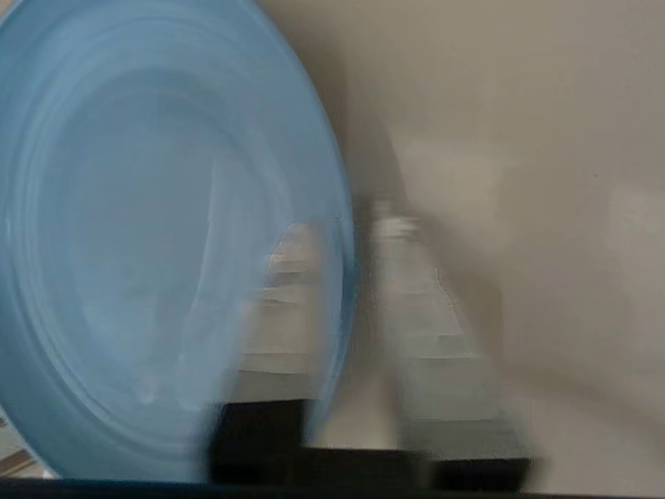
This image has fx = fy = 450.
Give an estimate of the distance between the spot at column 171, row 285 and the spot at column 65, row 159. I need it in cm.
roughly 7.4cm

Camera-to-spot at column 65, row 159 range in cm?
roughly 18.7cm

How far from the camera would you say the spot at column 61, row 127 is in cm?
roughly 18.3cm

